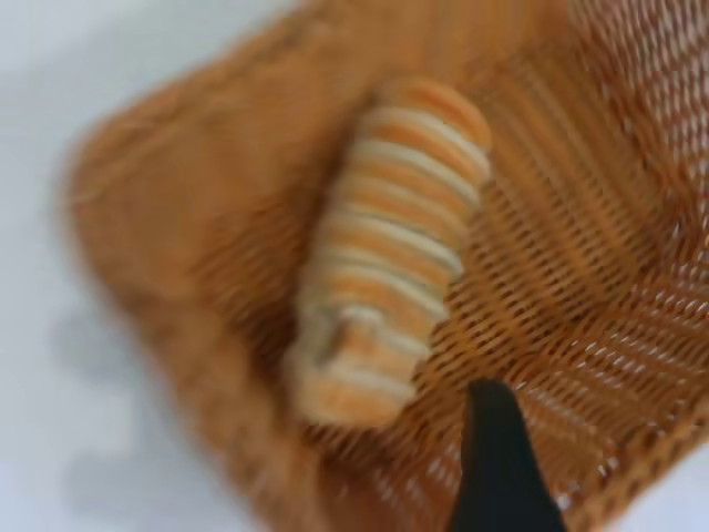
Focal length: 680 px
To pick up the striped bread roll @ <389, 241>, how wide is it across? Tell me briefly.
6.0 centimetres

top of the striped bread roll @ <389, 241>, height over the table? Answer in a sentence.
Its top is 6.5 centimetres up.

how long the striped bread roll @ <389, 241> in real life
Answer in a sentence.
It's 14.4 centimetres long.

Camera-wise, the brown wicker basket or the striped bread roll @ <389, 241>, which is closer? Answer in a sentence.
That would be the striped bread roll.

